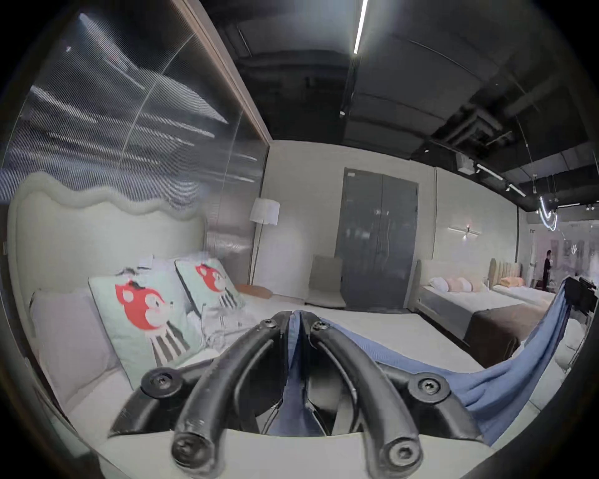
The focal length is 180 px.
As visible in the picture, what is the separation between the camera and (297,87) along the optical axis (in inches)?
97.09

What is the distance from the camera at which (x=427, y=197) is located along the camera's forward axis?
2702mm

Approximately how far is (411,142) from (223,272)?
310.4 cm

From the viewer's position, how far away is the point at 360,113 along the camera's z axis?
191.3 cm

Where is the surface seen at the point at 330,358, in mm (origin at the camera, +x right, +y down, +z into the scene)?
(14, 53, 66)

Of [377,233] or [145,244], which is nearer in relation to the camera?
[145,244]

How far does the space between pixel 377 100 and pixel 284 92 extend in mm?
1972

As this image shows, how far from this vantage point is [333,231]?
113.14 inches

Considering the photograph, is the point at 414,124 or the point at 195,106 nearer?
the point at 195,106

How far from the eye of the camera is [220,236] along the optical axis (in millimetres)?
1853

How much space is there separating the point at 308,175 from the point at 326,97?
1.65 m

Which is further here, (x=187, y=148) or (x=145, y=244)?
(x=187, y=148)

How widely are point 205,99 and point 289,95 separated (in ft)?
7.67

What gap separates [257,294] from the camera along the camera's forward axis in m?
1.77

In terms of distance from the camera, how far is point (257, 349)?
0.07 meters

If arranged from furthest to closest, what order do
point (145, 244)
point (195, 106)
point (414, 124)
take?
point (414, 124) → point (195, 106) → point (145, 244)

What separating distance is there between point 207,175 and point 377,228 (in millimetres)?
2602

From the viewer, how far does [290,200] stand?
293.5 cm

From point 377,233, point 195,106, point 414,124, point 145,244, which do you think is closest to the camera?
point 145,244

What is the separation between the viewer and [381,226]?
2800 millimetres

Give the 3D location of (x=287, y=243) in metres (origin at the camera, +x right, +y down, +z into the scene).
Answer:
(-0.204, 0.074, 2.924)

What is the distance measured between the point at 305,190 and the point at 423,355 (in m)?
2.74

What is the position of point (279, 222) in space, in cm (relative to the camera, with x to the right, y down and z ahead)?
(-34.7, -28.0, 294.2)
